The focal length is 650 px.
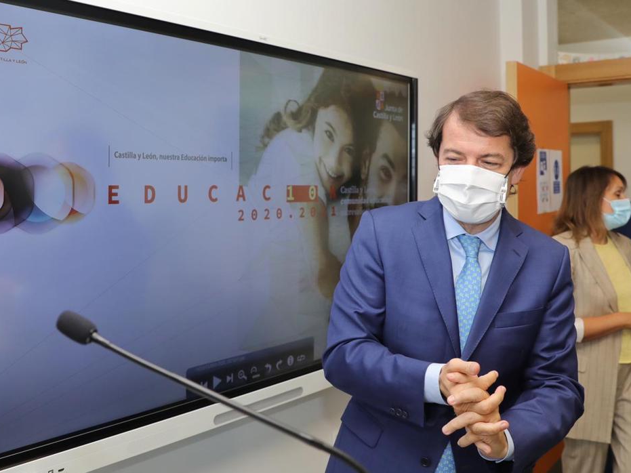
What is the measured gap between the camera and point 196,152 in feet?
5.29

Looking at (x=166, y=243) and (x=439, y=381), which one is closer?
(x=439, y=381)

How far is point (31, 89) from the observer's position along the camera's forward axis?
1286 millimetres

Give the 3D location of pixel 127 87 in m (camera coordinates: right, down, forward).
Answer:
(-0.42, -0.33, 1.47)

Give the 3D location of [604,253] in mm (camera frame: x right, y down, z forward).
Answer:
(1152, 66, 2575)

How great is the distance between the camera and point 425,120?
2667 millimetres

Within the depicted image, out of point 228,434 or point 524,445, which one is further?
point 228,434

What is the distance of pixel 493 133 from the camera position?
1.33m

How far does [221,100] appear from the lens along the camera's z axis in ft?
5.50

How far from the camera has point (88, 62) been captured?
139cm

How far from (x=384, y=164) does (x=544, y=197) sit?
1533 millimetres

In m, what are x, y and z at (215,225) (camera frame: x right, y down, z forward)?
(-0.26, -0.03, 1.68)

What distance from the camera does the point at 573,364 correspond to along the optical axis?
1.40 meters

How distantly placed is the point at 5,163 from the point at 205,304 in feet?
2.00

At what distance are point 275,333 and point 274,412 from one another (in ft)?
0.96

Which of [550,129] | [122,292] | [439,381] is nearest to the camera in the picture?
[439,381]

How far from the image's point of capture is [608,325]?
7.95 ft

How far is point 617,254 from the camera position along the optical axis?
2584mm

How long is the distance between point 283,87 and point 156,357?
82cm

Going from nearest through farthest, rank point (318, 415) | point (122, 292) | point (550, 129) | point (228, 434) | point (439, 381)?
1. point (439, 381)
2. point (122, 292)
3. point (228, 434)
4. point (318, 415)
5. point (550, 129)

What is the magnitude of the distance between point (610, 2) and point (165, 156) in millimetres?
4137

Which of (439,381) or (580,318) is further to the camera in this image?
(580,318)

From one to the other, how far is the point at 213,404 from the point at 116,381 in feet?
1.02
